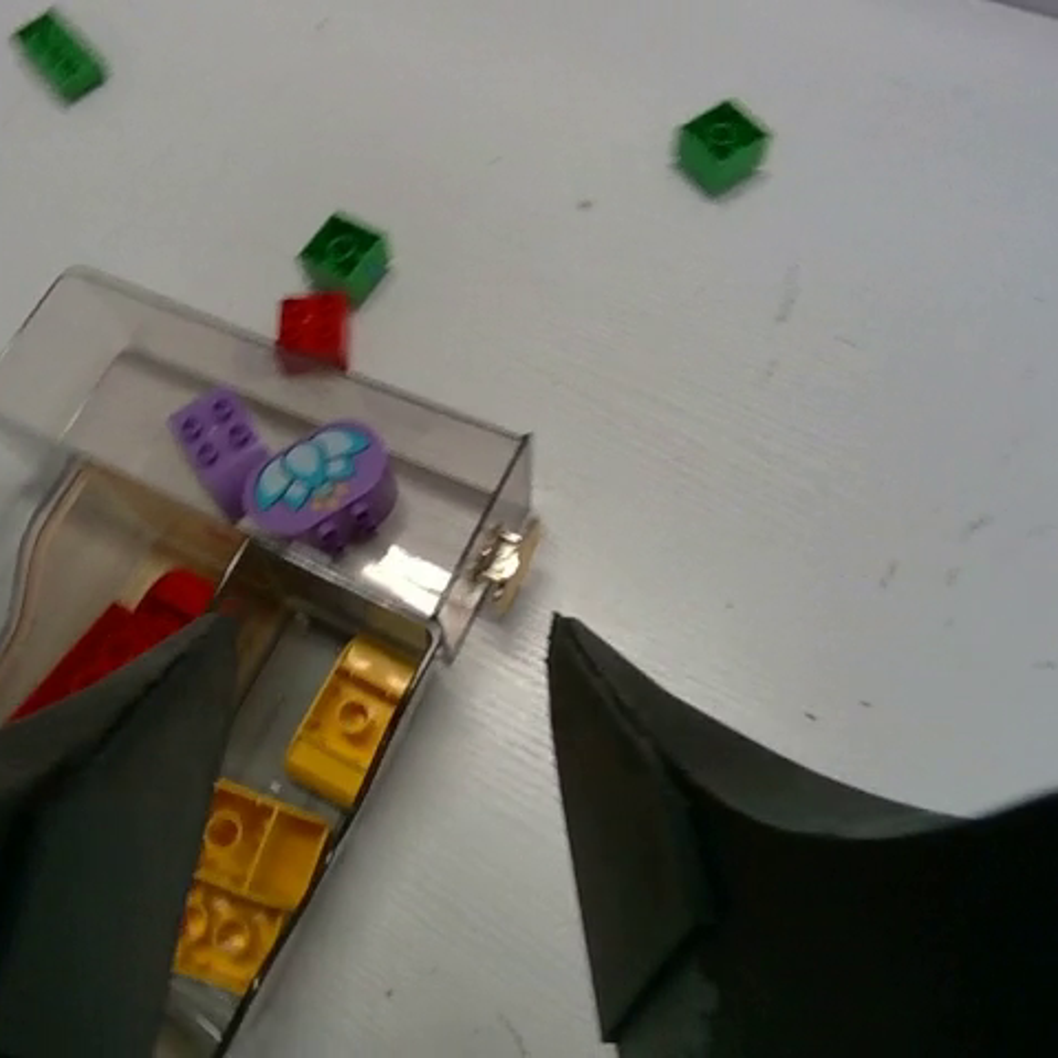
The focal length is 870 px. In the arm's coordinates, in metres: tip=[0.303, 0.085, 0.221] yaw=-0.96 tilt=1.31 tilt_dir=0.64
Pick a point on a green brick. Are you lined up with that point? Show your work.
Green brick: pixel (344, 252)
Where the gripper would land, going straight down: (468, 802)
Error right in the picture ~ -0.058 m
Error up in the picture ~ 0.258 m
Picture right, in the arm's axes = (cos(yaw), sin(yaw)) = (cos(-0.96), sin(-0.96)) = (0.574, -0.819)
Picture up, in the arm's axes = (-sin(yaw), cos(yaw)) = (0.819, 0.574)
Move = error right * picture right + error up * picture up = -0.058 * (0.574, -0.819) + 0.258 * (0.819, 0.574) = (0.178, 0.196) m
Goal = tip + move = (0.303, 0.085) + (0.178, 0.196) = (0.481, 0.281) m
Length of the move = sqrt(0.178**2 + 0.196**2) = 0.265 m
Lined up (within 0.02 m)? 0.265 >= 0.02, so no
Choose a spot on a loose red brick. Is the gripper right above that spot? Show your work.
Loose red brick: pixel (311, 329)
Where the gripper would land, going straight down: (468, 802)
Error right in the picture ~ -0.071 m
Error up in the picture ~ 0.209 m
Picture right, in the arm's axes = (cos(yaw), sin(yaw)) = (cos(-0.96), sin(-0.96)) = (0.574, -0.819)
Picture up, in the arm's axes = (-sin(yaw), cos(yaw)) = (0.819, 0.574)
Move = error right * picture right + error up * picture up = -0.071 * (0.574, -0.819) + 0.209 * (0.819, 0.574) = (0.130, 0.178) m
Goal = tip + move = (0.303, 0.085) + (0.130, 0.178) = (0.433, 0.263) m
Length of the move = sqrt(0.130**2 + 0.178**2) = 0.220 m
Lined up (within 0.02 m)? 0.220 >= 0.02, so no
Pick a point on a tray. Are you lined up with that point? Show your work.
Tray: pixel (382, 397)
Where the gripper would land, going straight down: (468, 802)
Error right in the picture ~ -0.030 m
Error up in the picture ~ 0.150 m
Picture right, in the arm's axes = (cos(yaw), sin(yaw)) = (cos(-0.96), sin(-0.96)) = (0.574, -0.819)
Picture up, in the arm's axes = (-sin(yaw), cos(yaw)) = (0.819, 0.574)
Move = error right * picture right + error up * picture up = -0.030 * (0.574, -0.819) + 0.150 * (0.819, 0.574) = (0.106, 0.111) m
Goal = tip + move = (0.303, 0.085) + (0.106, 0.111) = (0.409, 0.196) m
Length of the move = sqrt(0.106**2 + 0.111**2) = 0.153 m
Lined up (within 0.02 m)? 0.153 >= 0.02, so no
